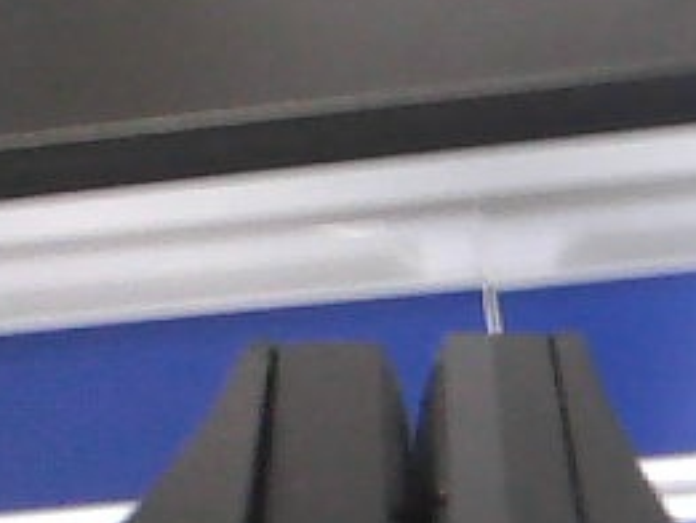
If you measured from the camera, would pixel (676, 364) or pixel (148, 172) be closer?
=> Pixel (148, 172).
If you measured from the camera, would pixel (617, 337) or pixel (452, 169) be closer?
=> Pixel (452, 169).
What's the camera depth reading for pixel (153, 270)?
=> 45.5 cm.
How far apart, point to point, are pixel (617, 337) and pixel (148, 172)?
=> 18.2 cm.
